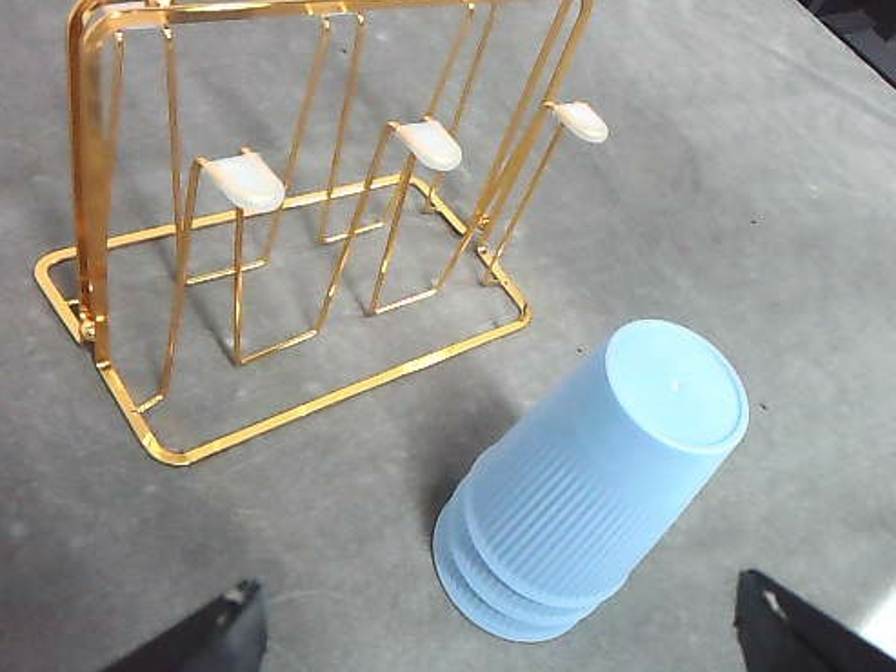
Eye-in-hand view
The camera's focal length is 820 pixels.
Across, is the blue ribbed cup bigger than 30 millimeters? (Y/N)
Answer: Y
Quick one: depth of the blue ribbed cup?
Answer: ~302 millimeters
